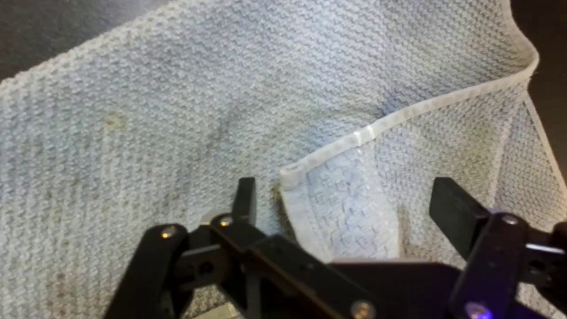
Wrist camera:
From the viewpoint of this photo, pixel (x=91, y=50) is fifteen centimetres away.
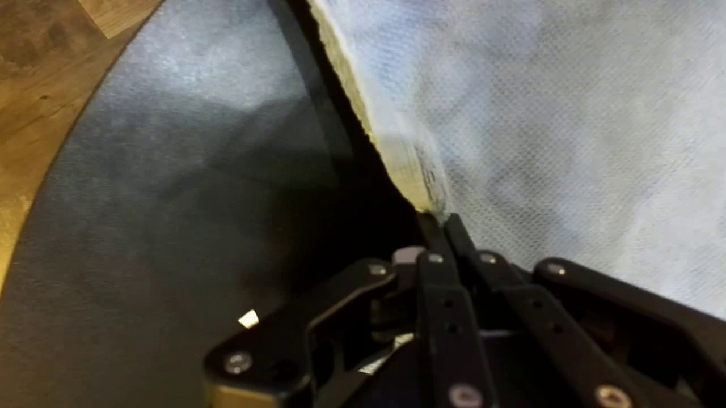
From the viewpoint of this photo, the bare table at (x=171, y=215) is twenty-six centimetres away.
